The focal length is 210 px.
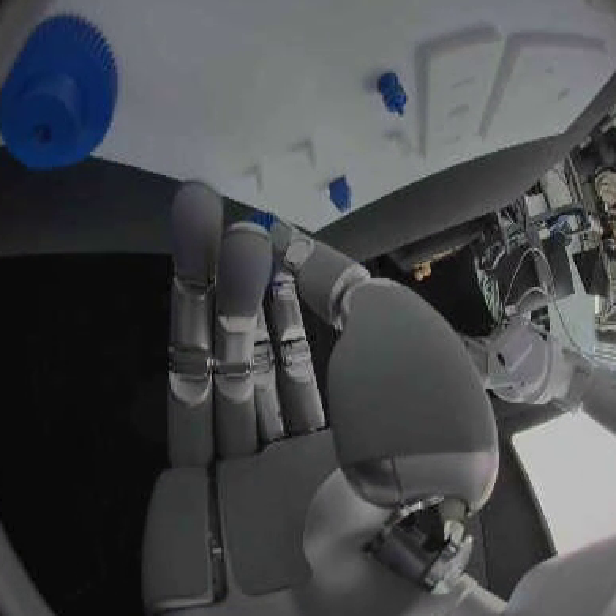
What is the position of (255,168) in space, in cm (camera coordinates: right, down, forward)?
(-4.0, -8.3, 14.4)

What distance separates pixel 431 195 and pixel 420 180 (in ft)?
0.246

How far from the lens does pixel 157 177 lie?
4.63 inches

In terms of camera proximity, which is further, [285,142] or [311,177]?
[311,177]

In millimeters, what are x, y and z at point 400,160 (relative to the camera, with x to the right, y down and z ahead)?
(89, -117, 178)

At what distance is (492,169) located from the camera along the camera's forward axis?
21.7 cm

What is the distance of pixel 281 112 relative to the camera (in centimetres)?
10.5

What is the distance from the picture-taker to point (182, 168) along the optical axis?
116 millimetres

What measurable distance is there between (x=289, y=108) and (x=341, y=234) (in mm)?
274

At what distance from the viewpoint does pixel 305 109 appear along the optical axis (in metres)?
0.107

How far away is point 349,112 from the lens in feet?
0.380

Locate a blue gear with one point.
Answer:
(56, 89)

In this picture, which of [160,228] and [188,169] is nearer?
[188,169]

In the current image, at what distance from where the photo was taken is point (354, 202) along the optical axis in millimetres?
248

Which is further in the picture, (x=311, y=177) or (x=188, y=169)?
(x=311, y=177)

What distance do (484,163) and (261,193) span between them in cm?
28.5

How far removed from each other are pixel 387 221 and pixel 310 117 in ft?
0.969

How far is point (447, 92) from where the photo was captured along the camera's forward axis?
0.095 m
